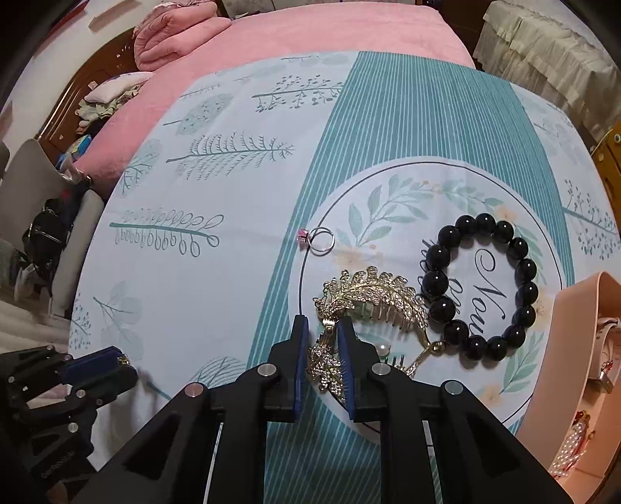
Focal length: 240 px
The spot at <505, 263> lies at roughly 0.126 m from the camera.
In camera coordinates, the spot at <182, 302> has a depth of 0.155 m.
Measured point to point, the spot at <180, 134> and the spot at <505, 263> are 0.364 m apart.
The spot at <180, 134> lies at roughly 0.231 m from the camera.
A string stretched from the spot at <182, 302> to the spot at <133, 178> would measure 0.215 m.
The depth of the spot at <434, 339> is 0.121 m.
Relative to the camera, the spot at <133, 178> sits at a depth of 0.226 m.
